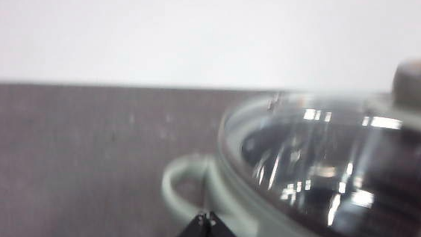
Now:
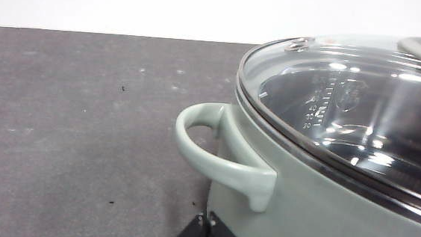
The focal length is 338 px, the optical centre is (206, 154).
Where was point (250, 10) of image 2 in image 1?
[233, 61]
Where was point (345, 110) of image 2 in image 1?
[324, 153]
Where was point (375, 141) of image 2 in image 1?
[352, 185]
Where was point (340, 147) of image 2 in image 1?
[320, 191]
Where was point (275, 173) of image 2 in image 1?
[254, 225]
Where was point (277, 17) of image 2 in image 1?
[258, 66]
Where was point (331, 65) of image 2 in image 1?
[306, 118]
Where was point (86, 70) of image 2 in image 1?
[78, 121]
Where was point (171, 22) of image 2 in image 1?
[159, 72]
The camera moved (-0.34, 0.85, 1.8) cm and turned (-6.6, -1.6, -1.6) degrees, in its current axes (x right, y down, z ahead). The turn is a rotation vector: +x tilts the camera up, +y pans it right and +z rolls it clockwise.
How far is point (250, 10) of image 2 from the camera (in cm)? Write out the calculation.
In image 1: (233, 61)
Lens distortion: small
Corrected for the turn = (233, 61) rotated by (6.6, 1.6, 1.6) degrees = (247, 18)
Disparity in y = 18 - 10 = 8 px, too small to triangulate
Estimated depth ~ 74.5 cm
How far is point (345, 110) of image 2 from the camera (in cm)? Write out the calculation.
In image 1: (324, 153)
Lens distortion: small
Corrected for the turn = (324, 153) rotated by (6.6, 1.6, 1.6) degrees = (336, 117)
Disparity in x = 336 - 345 = -9 px, too small to triangulate
Estimated depth ~ 32.1 cm
